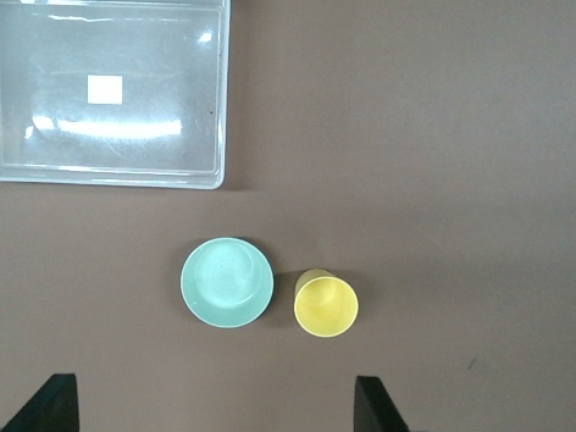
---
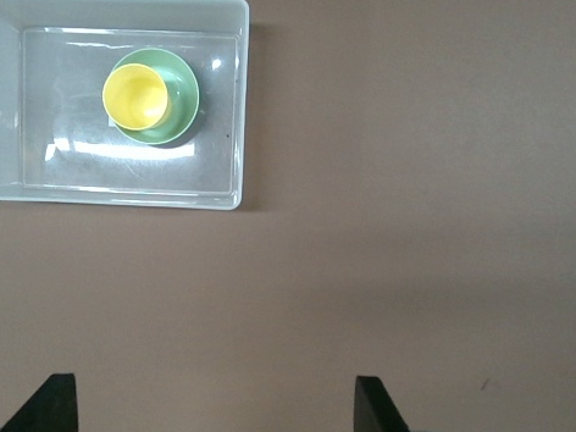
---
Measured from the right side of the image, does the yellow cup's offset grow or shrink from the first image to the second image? grow
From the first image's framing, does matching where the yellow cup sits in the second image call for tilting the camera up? no
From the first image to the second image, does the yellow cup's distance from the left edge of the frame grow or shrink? shrink
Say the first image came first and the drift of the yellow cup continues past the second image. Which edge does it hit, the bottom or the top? the top
